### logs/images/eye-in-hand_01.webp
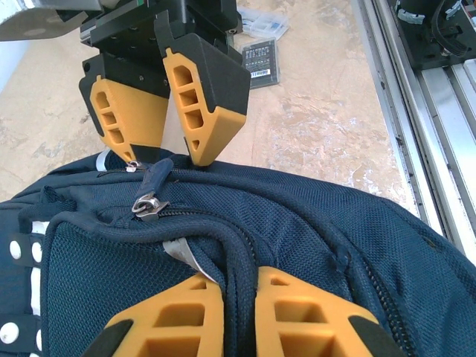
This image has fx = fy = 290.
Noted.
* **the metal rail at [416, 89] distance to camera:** 32.6 centimetres
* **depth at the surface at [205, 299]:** 7.1 centimetres
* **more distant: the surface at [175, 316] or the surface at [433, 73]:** the surface at [433, 73]
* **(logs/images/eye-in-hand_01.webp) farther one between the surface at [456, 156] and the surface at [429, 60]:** the surface at [429, 60]
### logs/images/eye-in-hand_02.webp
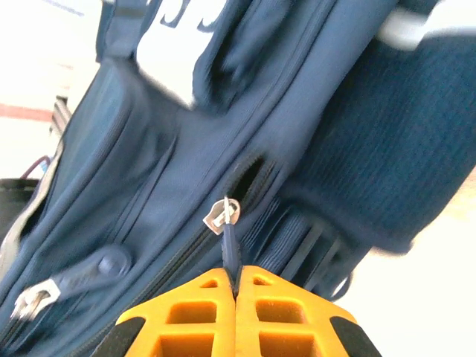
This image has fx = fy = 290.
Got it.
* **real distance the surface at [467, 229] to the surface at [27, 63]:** 70.6 centimetres
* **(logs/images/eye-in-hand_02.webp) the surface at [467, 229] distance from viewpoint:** 14.6 centimetres
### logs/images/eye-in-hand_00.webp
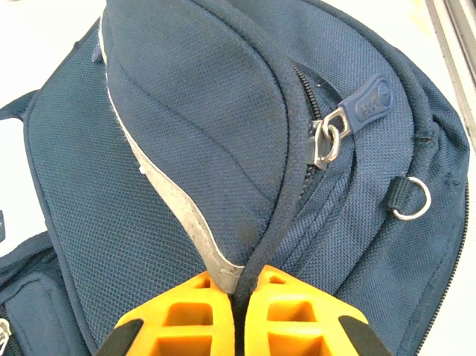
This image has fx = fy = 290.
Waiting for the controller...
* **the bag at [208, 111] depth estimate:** 8.2 centimetres
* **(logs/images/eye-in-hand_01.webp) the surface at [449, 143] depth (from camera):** 28.5 centimetres
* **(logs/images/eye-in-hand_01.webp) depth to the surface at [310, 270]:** 9.3 centimetres
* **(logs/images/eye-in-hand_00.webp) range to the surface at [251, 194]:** 7.4 centimetres
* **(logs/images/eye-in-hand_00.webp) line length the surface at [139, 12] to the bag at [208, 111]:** 4.2 centimetres
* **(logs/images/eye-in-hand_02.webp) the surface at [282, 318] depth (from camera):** 7.3 centimetres
